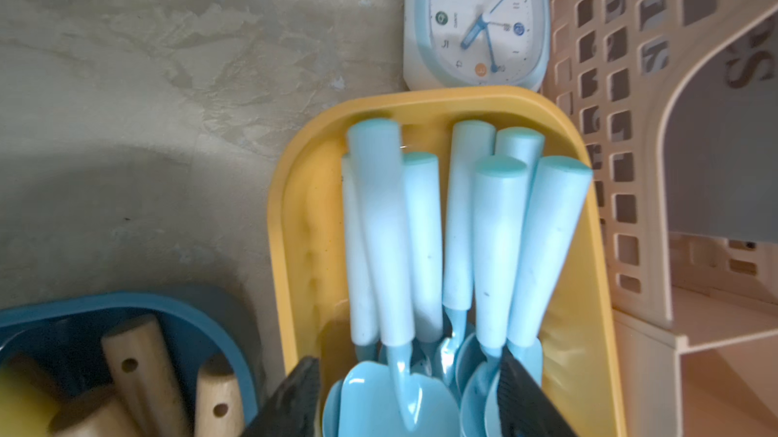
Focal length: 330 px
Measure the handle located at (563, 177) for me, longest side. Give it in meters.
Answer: 0.095 m.
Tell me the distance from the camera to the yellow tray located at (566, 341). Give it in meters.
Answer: 0.196 m.
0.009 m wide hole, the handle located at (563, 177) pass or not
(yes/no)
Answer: No.
